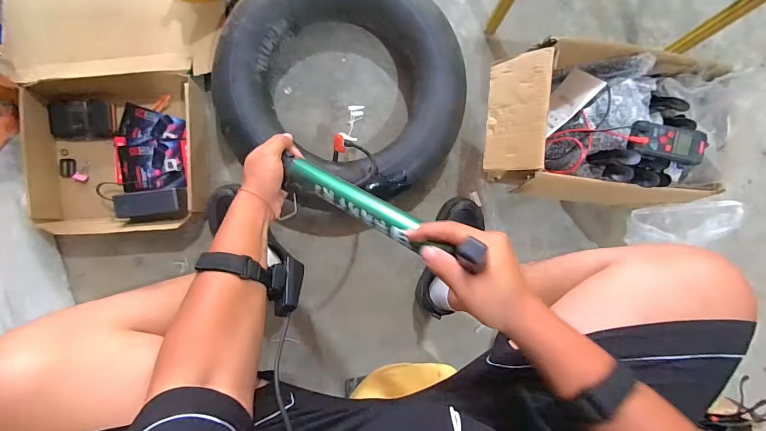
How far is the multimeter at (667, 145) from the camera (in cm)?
60.1
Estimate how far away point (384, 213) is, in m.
0.389
